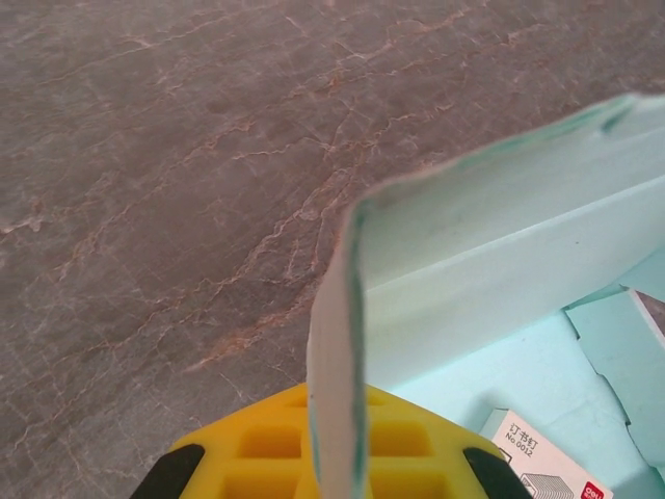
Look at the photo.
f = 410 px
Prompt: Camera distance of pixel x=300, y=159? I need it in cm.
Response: That's 24 cm.

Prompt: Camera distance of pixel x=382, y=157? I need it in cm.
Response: That's 25 cm.

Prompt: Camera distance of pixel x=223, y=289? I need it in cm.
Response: That's 21 cm.

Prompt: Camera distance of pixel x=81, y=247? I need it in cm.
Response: That's 21 cm.

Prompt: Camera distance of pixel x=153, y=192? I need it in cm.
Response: That's 23 cm.

